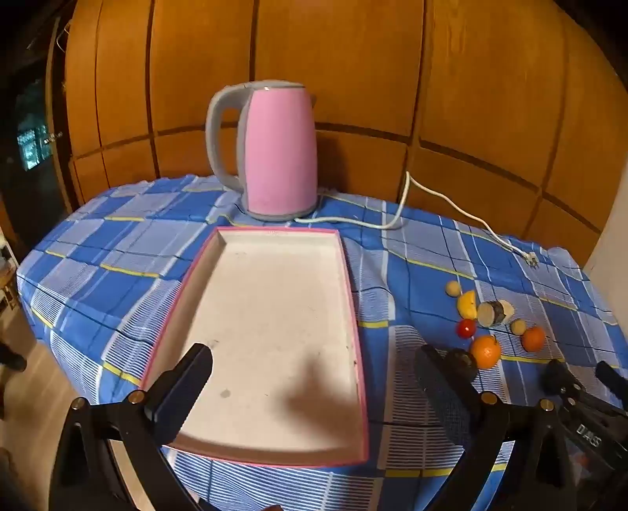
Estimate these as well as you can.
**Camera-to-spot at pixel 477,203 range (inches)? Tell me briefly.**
Estimated at 19 inches.

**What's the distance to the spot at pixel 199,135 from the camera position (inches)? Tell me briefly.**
About 21 inches from the camera.

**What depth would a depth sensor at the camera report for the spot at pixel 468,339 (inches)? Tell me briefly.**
10 inches or so.

